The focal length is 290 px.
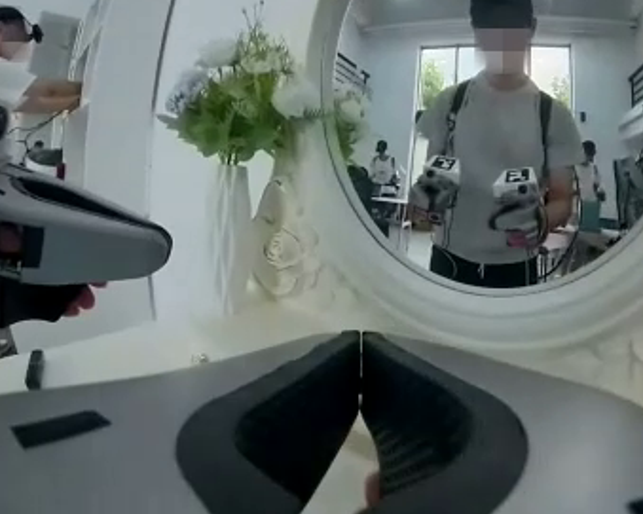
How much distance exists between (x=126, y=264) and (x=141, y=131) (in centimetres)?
114.8

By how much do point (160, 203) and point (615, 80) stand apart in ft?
4.052

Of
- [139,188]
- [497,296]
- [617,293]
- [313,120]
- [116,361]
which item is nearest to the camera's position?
[617,293]

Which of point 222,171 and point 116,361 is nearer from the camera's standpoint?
point 222,171

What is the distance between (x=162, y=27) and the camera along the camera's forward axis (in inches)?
34.14

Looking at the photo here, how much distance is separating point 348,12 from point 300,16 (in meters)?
0.073

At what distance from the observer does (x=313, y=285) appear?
1.344 ft

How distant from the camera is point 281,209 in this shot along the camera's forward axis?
416 mm

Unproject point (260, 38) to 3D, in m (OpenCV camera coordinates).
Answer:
(-0.076, -0.238, 0.261)

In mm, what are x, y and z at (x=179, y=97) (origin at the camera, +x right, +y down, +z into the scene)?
(-190, -195, 318)

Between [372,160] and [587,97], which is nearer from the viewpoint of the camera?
[587,97]

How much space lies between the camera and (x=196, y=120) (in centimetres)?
33.6

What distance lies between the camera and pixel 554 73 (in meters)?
0.200

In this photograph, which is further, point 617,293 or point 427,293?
point 427,293

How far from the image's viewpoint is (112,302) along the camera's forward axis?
1097mm

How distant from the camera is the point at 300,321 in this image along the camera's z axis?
1.386 ft

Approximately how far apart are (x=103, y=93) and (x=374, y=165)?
1.091m

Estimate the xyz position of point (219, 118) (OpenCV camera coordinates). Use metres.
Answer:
(-0.132, -0.165, 0.322)

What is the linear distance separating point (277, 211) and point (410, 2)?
1.159 feet

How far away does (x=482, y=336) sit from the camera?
10.32 inches

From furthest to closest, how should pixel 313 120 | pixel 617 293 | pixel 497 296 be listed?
pixel 313 120 → pixel 497 296 → pixel 617 293

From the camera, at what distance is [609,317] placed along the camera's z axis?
7.20 inches

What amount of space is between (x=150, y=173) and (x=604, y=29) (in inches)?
53.23
